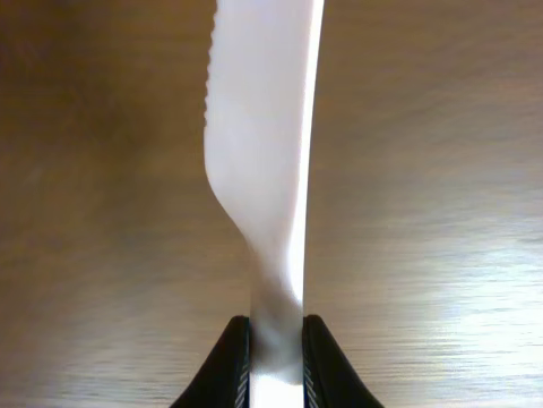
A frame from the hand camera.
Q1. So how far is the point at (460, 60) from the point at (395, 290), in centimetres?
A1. Roughly 9.6 cm.

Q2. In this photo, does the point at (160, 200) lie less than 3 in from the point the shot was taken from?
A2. No.

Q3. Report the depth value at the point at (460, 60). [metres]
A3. Roughly 0.131 m.

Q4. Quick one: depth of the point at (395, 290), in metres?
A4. Roughly 0.161 m.

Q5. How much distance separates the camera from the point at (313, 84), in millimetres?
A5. Roughly 131 mm.

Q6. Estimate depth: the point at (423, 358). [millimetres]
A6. Roughly 175 mm.

